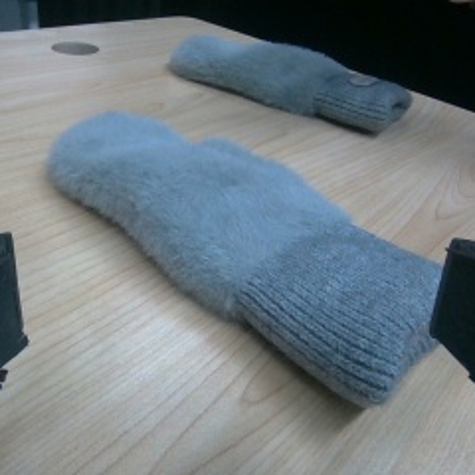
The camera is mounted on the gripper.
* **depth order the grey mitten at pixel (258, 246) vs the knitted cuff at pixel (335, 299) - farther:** the grey mitten
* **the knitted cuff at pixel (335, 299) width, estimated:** 61 millimetres
